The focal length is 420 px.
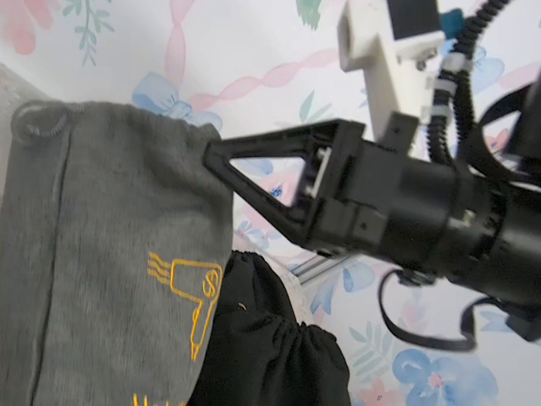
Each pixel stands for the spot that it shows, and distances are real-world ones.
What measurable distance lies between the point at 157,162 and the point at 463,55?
0.18 m

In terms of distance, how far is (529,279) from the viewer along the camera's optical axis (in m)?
0.25

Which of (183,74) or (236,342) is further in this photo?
(183,74)

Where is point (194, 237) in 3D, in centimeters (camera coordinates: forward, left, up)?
(27.8, 5.1, -2.1)

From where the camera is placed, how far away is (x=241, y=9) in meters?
0.53

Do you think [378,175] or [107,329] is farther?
[378,175]

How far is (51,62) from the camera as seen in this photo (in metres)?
0.46

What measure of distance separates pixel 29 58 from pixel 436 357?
0.78 meters

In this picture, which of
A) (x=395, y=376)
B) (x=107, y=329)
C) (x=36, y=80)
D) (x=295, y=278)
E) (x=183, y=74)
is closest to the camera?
(x=107, y=329)

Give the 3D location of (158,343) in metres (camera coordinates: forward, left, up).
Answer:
(0.239, 0.066, -0.078)

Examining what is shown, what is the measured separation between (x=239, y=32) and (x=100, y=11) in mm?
166

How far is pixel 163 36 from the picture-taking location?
0.50 meters

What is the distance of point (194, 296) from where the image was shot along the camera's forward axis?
0.27 meters

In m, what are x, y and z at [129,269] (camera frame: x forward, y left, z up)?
(0.245, 0.085, -0.037)

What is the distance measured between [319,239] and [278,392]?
0.518 feet

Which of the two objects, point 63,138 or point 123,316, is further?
point 63,138

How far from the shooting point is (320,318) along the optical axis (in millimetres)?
941

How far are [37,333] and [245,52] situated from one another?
1.460 feet

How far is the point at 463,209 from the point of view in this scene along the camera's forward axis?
256mm

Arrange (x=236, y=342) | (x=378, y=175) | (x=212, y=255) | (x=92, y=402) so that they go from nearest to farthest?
(x=92, y=402) → (x=378, y=175) → (x=212, y=255) → (x=236, y=342)

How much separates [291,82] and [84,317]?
1.556 ft

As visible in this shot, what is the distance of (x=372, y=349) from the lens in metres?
0.87

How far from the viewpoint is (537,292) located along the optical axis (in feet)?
0.83
